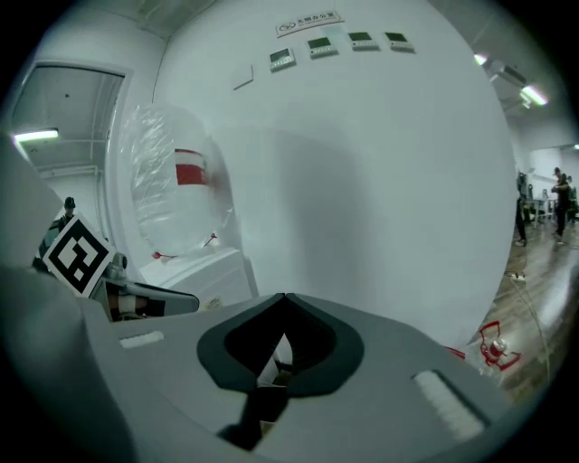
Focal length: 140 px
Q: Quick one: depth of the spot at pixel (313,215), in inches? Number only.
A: 14.1
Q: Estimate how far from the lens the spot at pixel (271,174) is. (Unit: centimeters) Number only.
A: 37.2
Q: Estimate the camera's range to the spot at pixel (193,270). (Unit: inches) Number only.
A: 11.4
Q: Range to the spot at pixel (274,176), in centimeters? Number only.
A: 37.1
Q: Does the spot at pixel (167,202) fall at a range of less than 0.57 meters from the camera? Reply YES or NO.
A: YES
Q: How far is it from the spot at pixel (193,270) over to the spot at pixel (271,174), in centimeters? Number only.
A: 33.1
